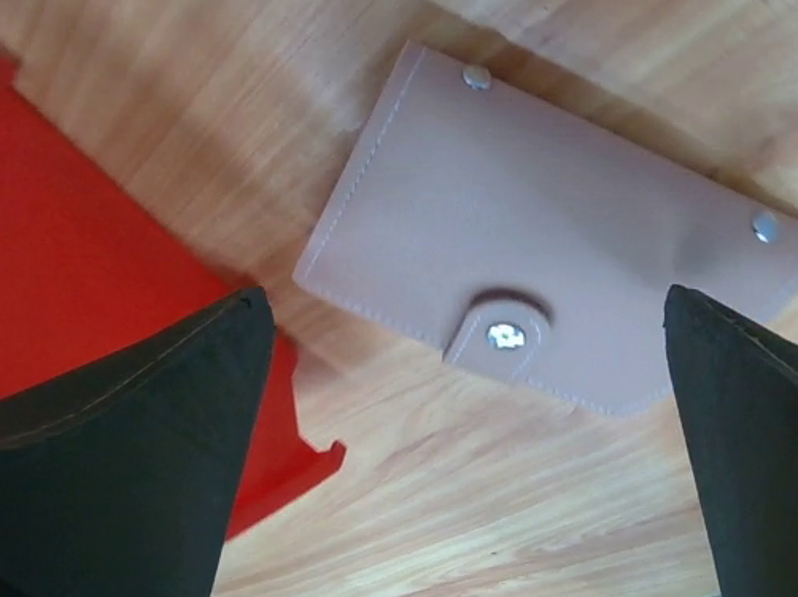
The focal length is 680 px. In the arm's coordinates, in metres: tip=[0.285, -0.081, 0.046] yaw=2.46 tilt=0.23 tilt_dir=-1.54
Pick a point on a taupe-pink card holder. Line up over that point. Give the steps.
Taupe-pink card holder: at (509, 238)
Where the gripper would land: (452, 255)
Gap right in the image ≈ 0.013 m
Gap up in the image ≈ 0.006 m
Image right, in the arm's axes = (cos(yaw), sin(yaw)) = (cos(2.46), sin(2.46)) = (-0.777, 0.630)
Image up, in the arm's axes = (-sin(yaw), cos(yaw)) = (-0.630, -0.777)
Move = gap right × image right + gap up × image up = 0.013 × (-0.777, 0.630) + 0.006 × (-0.630, -0.777) = (-0.014, 0.004) m
Goal = tip + move = (0.285, -0.081) + (-0.014, 0.004) = (0.271, -0.077) m
Length of the move = √((-0.014)² + 0.004²) = 0.015 m
Lined up to begin with (within 0.02 m)? 0.015 < 0.02, so yes
